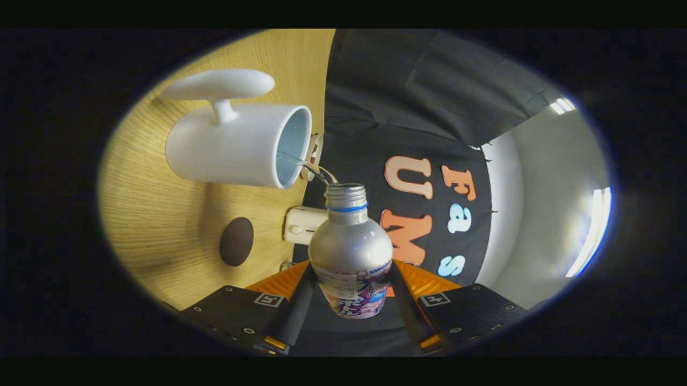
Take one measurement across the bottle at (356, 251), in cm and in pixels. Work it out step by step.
Actual size ≈ 6.0 cm
Edges: (308, 251), (392, 251)
Size in the image = 392 - 308 = 84 px
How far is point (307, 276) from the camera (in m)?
0.117
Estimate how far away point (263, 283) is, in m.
0.093
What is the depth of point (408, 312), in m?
0.078
